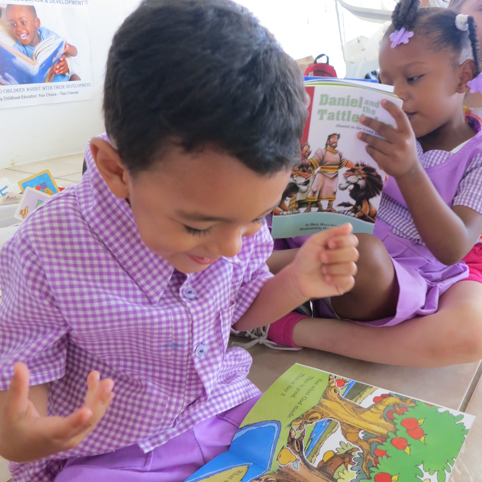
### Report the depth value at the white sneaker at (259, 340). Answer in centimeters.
approx. 110.4 cm

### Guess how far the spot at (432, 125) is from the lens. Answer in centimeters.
approx. 105.1 cm

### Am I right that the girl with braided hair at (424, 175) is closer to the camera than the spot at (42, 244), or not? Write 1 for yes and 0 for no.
0

